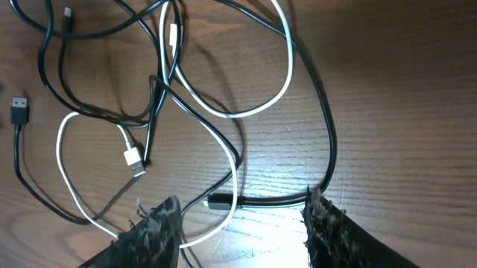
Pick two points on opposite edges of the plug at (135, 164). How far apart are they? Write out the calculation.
Physical size ≈ 2.7 cm
Opposite edges: (130, 149), (139, 175)
Size in the image = sqrt((139 - 130)^2 + (175 - 149)^2) = 28 px
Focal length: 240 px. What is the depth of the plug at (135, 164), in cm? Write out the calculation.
Distance from the camera = focal length * physical size / size in the image = 240 * 2.7 / 28 = 23.1 cm
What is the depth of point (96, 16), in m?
0.229
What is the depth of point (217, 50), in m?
0.194
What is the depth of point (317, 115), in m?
0.176
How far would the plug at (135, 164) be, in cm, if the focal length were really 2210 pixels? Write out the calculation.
Distance from the camera = focal length * physical size / size in the image = 2210 * 2.7 / 28 = 213.1 cm
